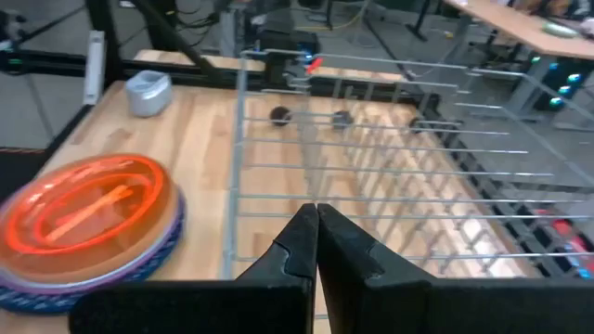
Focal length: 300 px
**Question:** ok so the blue speckled plate at column 139, row 264 and point column 251, row 250, which one is further away from the camera in this shot
**Answer:** point column 251, row 250

**Question:** Measure the straight-line distance from point column 187, row 228 to the blue speckled plate at column 139, row 264. A rough figure will do.
**Answer:** ~10 cm

**Question:** Is point column 168, row 276 less than 60 cm from the camera?
**Answer:** yes

**Question:** Point column 51, row 317 — depth? A rough figure will do.
**Answer:** ~30 cm

**Question:** Can you tell how far point column 380, row 23 is from the camera? A rough figure will do.
**Answer:** ~433 cm

**Question:** In the actual world, point column 168, row 276 is how far from point column 32, row 263? A rough figure will do.
**Answer:** ~13 cm

**Question:** Depth ordering question: point column 489, row 95 in front of point column 32, row 263 relative to the camera?
**Answer:** no

**Question:** Please report the distance between the lens and point column 187, row 228. A rough figure will do.
**Answer:** ~41 cm

